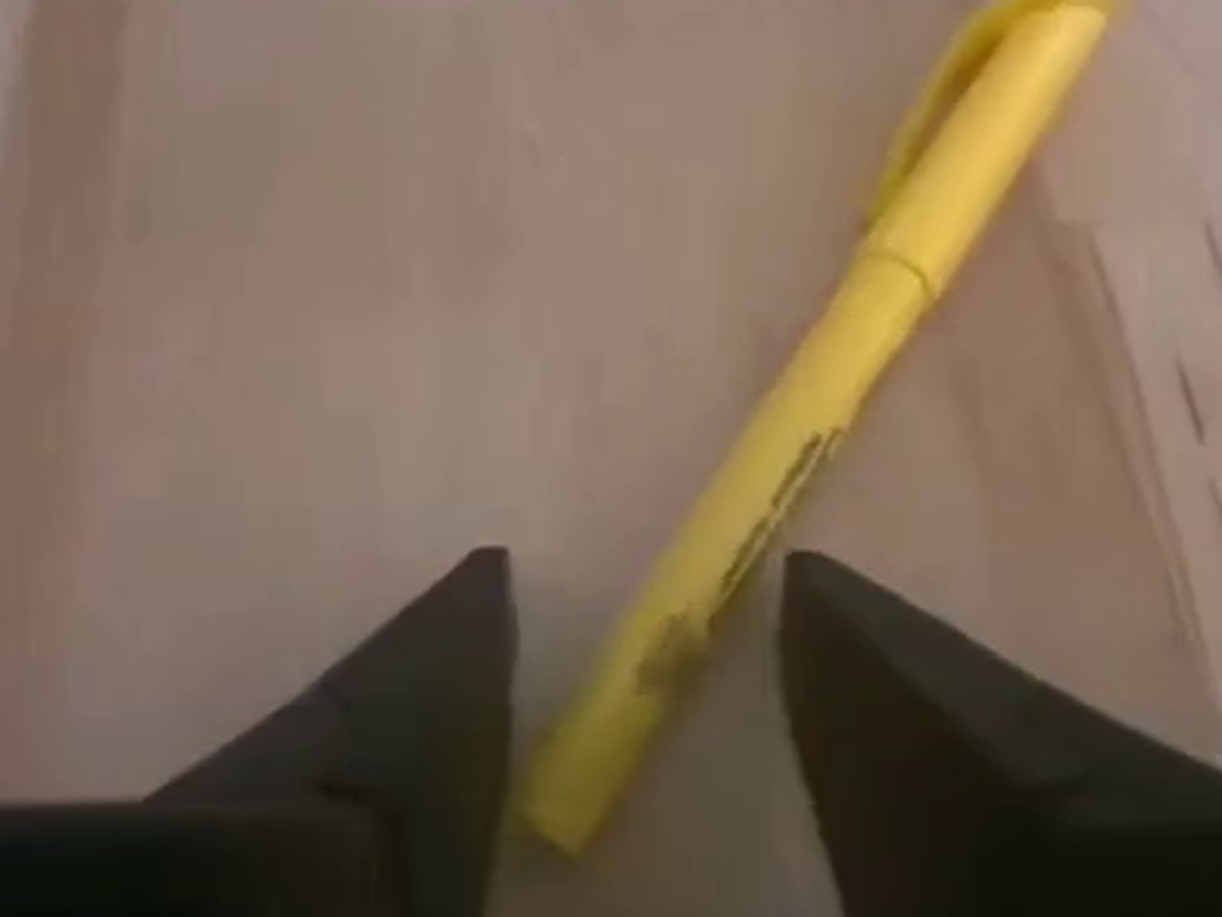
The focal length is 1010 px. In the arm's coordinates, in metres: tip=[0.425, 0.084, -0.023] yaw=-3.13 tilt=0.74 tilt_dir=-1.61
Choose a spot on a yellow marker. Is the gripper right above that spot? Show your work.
Yellow marker: pixel (849, 372)
Where the gripper would land: (655, 594)
Offset right in the picture ≈ 0.018 m
Offset up in the picture ≈ 0.019 m
Picture right, in the arm's axes = (cos(yaw), sin(yaw)) = (cos(-3.13), sin(-3.13)) = (-1.000, -0.012)
Picture up, in the arm's axes = (-sin(yaw), cos(yaw)) = (0.012, -1.000)
Move = offset right · picture right + offset up · picture up = 0.018 · (-1.000, -0.012) + 0.019 · (0.012, -1.000) = (-0.018, -0.019) m
Goal = tip + move = (0.425, 0.084) + (-0.018, -0.019) = (0.407, 0.065) m
Distance to move = √((-0.018)² + (-0.019)²) = 0.026 m
Lined up (within 0.02 m)? 0.026 ≥ 0.02, so no
